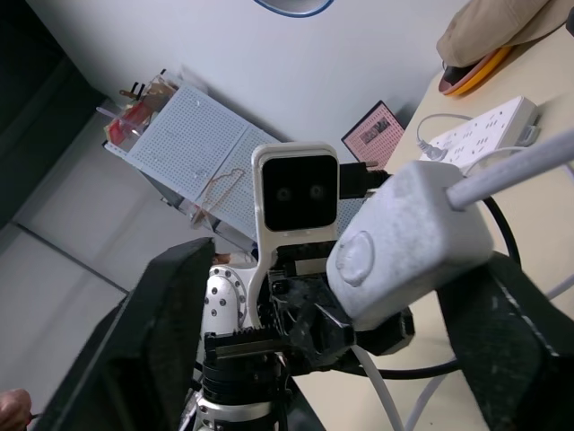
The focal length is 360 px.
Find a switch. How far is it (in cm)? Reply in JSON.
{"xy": [404, 241], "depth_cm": 7.0}
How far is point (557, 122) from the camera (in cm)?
37.6
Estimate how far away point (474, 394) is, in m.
0.076
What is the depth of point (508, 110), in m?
0.417
